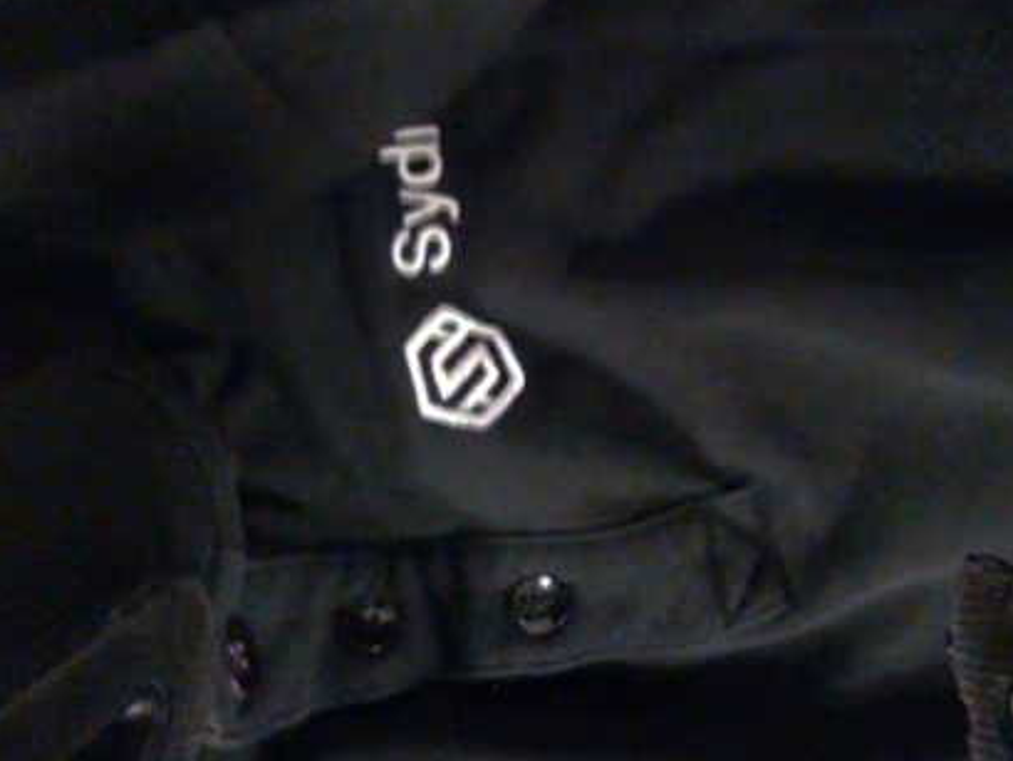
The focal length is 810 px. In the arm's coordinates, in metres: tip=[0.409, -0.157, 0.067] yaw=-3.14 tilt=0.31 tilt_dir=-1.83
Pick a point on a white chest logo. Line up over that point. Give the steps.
White chest logo: at (456, 368)
Where the gripper would land: (556, 431)
Error right in the picture ≈ -0.020 m
Error up in the picture ≈ 0.013 m
Picture right, in the arm's axes = (cos(yaw), sin(yaw)) = (cos(-3.14), sin(-3.14)) = (-1.000, -0.002)
Picture up, in the arm's axes = (-sin(yaw), cos(yaw)) = (0.002, -1.000)
Move = error right × picture right + error up × picture up = -0.020 × (-1.000, -0.002) + 0.013 × (0.002, -1.000) = (0.020, -0.013) m
New position = tip + move = (0.409, -0.157) + (0.020, -0.013) = (0.429, -0.170) m
Length of the move = √(0.020² + (-0.013)²) = 0.024 m
Lined up before moving (within 0.02 m)? 0.024 ≥ 0.02, so no
